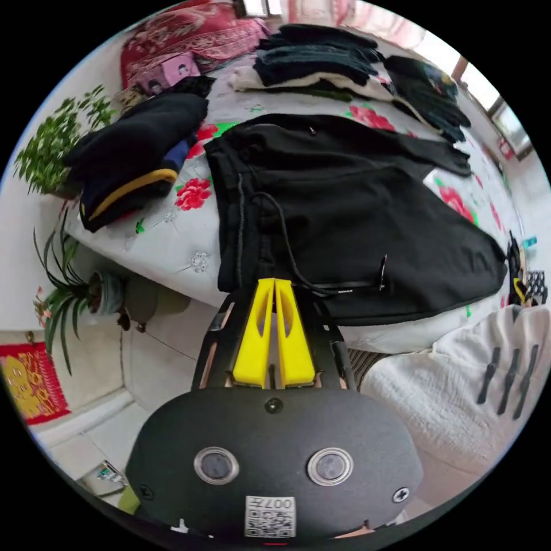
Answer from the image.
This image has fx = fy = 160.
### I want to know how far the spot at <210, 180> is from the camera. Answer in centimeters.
Around 24.0cm.

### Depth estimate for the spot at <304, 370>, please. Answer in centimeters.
Looks like 6.3cm.

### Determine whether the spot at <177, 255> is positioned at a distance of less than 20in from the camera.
Yes

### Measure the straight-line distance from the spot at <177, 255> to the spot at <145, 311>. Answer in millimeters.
Straight line: 653mm.

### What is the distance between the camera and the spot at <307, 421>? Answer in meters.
The spot at <307, 421> sits about 0.040m away.

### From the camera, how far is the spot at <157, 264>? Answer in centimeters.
Close to 22.6cm.

